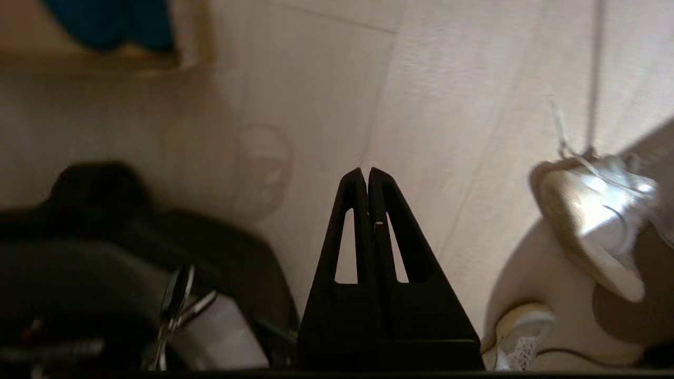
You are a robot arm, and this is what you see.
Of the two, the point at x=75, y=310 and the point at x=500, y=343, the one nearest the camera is the point at x=75, y=310.
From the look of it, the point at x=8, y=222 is 14.2 inches from the camera.
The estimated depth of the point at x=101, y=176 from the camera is 19.5 inches.
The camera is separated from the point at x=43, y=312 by 15.0 inches.
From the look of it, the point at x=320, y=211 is 24.2 inches from the camera.
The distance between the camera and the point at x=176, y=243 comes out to 15.2 inches.
